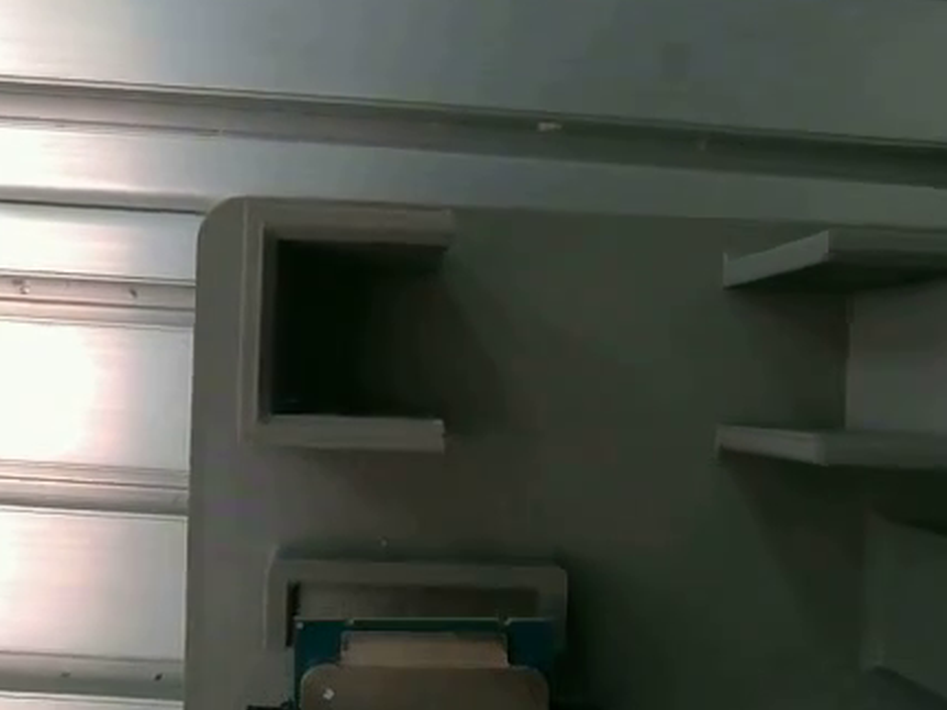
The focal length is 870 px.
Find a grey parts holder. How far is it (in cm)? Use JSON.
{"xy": [930, 300], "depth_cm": 15.3}
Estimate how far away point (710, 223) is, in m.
0.18
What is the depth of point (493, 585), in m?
0.17
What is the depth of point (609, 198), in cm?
18.1
